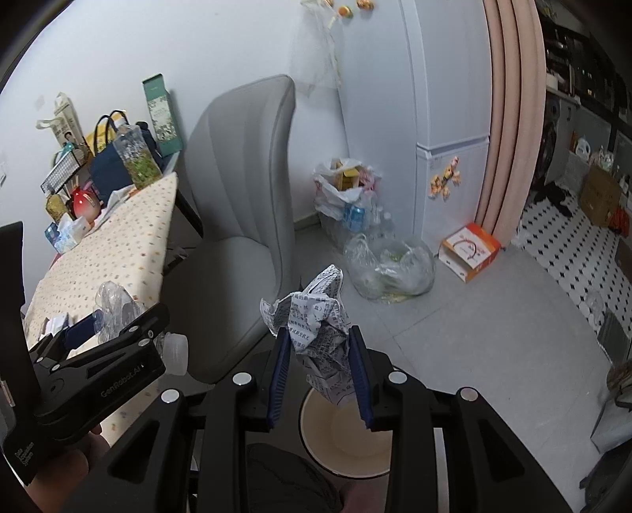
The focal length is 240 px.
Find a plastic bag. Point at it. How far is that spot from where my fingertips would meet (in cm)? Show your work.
Where the fingertips would meet: pixel (317, 337), depth ≈ 12.9 cm
Plastic bag: pixel (389, 269), depth ≈ 88.2 cm
Ahead = object depth - fingertip depth = 88.2 - 12.9 = 75.3 cm
Right of the fingertips ≈ 27.5 cm
Down from the fingertips ≈ -4.1 cm
Distance = √(ahead² + right² + down²) = √(75.3² + 27.5² + (-4.1)²) = 80.3 cm
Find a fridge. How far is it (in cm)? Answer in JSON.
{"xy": [439, 105], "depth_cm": 55.3}
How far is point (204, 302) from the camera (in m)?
0.613
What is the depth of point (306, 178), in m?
1.196
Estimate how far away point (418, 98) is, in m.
0.553
